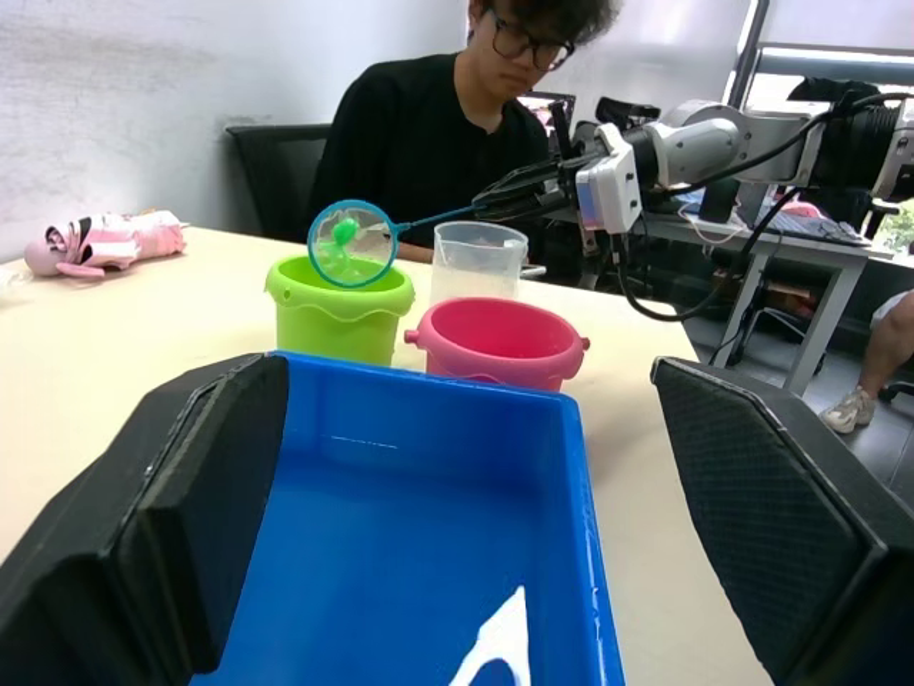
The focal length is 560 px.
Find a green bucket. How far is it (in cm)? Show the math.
Pixel: (329, 320)
Endpoints: (275, 300), (398, 318)
Apparent span = √((398 - 275)² + (318 - 300)²) = 124 px
Actual span ≈ 8.7 cm
Depth = focal length · actual span / apparent span = 560 · 8.7 / 124 = 39.3 cm
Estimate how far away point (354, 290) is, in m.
0.41
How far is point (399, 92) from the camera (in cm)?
90.3
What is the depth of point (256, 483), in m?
0.08
